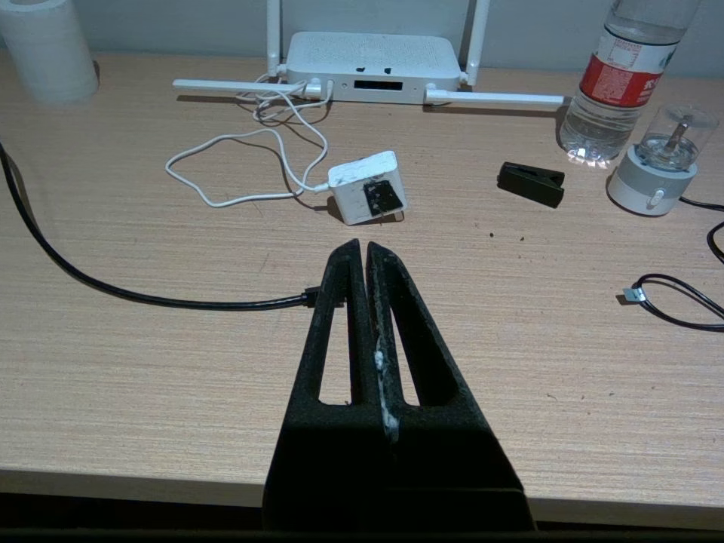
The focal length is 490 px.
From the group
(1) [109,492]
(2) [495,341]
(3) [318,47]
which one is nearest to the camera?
(1) [109,492]

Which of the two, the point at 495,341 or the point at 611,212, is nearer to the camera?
the point at 495,341

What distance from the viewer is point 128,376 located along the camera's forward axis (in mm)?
320

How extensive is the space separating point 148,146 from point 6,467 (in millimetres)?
355

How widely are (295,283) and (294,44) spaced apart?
39.9 centimetres

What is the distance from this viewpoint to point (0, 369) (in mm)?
314

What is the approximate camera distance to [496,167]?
0.537 metres

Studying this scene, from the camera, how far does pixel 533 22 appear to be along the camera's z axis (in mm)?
662

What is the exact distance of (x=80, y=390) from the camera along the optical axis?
310mm

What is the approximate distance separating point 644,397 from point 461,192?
0.799 feet

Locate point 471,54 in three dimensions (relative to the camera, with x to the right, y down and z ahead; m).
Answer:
(0.138, -0.279, 0.645)

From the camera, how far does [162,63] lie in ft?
2.141

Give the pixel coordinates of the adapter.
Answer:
(366, 197)

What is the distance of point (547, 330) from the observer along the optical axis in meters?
0.385

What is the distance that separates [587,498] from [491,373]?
0.306 feet

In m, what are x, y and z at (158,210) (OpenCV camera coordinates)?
(-0.193, -0.058, 0.446)

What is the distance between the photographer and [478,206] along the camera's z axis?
1.600ft

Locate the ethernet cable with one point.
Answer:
(177, 304)

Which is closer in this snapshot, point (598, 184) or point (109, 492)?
point (109, 492)
